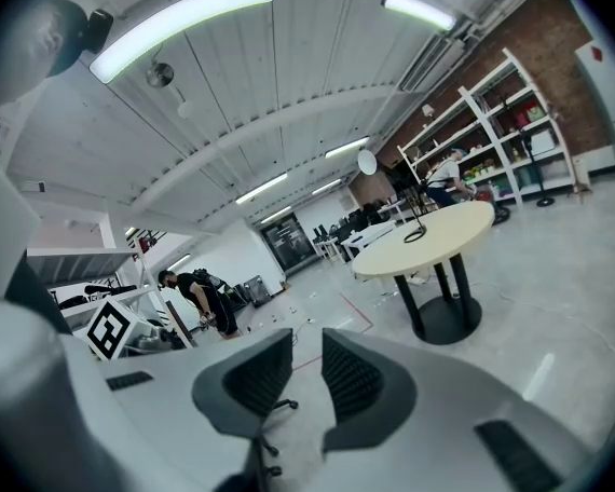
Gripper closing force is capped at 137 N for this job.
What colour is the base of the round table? Black.
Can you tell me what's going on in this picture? A gripper's view of a large workshop-like room shows a round table, shelving units, strip lights overhead and two people bending or leaning over, one on each side.
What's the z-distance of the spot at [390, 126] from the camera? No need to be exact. 361 centimeters
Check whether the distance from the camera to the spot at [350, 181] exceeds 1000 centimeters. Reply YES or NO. NO
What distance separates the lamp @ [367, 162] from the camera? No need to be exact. 89 centimeters
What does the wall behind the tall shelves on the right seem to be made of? It seems to be made of brick.
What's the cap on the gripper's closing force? The closing force is capped at 137 N.
